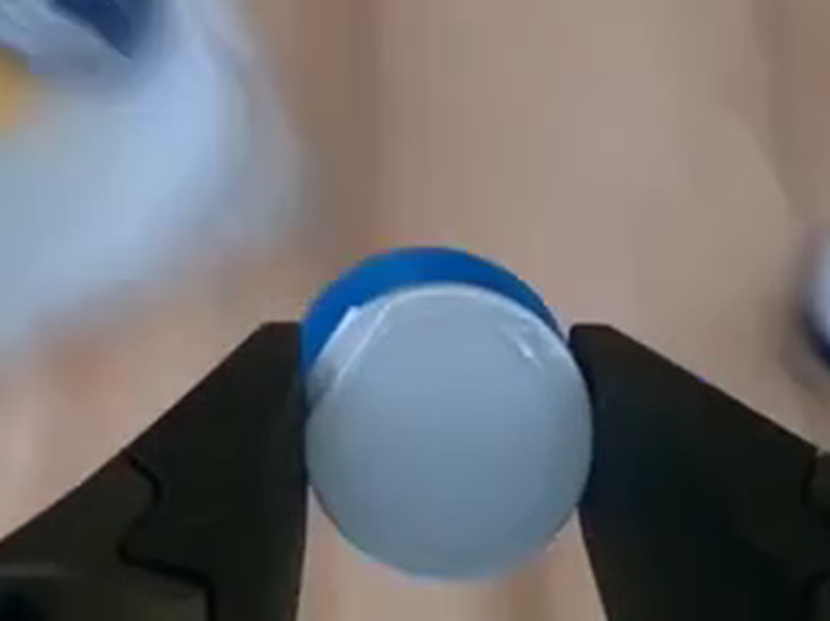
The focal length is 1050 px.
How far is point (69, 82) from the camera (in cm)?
34.6
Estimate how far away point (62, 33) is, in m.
0.303
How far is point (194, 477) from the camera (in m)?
0.072
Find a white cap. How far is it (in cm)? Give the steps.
Location: (448, 394)
Edges: (448, 284), (448, 577)
Size in the image = 577 - 284 = 293 px
True size ≈ 2.6 cm
Distance = focal length * true size / size in the image = 1050 * 2.6 / 293 = 9.3 cm
